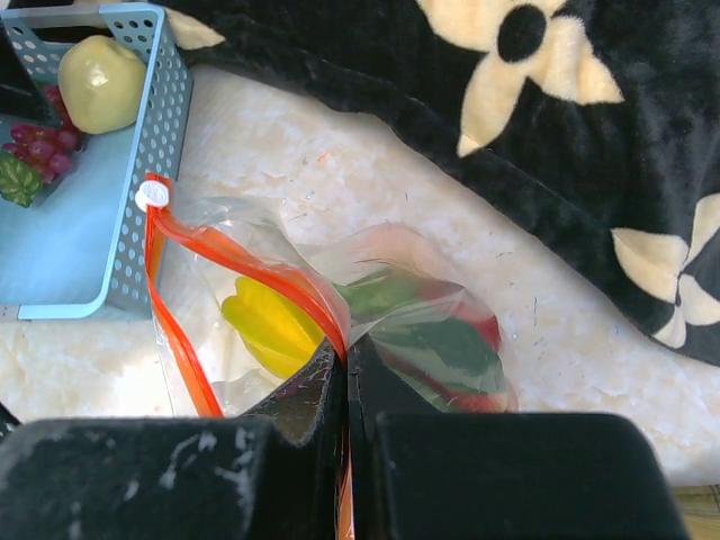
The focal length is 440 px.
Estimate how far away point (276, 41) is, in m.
0.375
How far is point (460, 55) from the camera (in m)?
0.300
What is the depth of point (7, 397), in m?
0.380
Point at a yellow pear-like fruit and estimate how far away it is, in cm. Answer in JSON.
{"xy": [101, 75], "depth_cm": 39.7}
